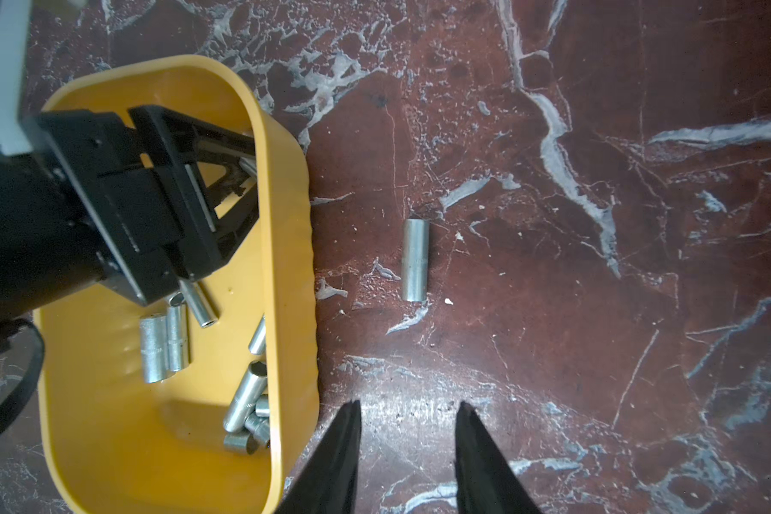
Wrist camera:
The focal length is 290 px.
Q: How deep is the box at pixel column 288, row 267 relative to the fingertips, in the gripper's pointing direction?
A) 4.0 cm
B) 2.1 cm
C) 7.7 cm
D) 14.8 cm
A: C
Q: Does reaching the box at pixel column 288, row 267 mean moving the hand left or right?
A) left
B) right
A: A
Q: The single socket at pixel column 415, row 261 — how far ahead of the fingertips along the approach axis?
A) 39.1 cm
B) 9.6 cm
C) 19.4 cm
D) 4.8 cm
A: B
